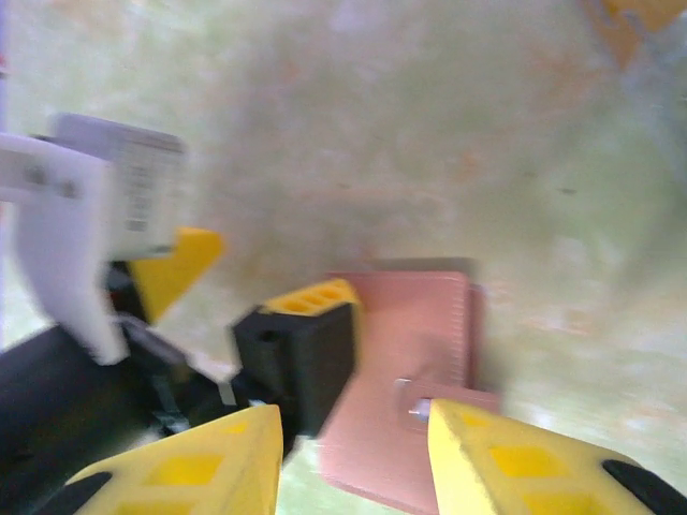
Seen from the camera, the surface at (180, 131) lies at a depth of 297 millimetres.
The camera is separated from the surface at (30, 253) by 143 millimetres.
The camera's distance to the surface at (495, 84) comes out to 179 millimetres.
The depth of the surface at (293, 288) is 241 millimetres.
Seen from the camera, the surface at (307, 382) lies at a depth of 153 millimetres.
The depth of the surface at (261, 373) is 147 millimetres.
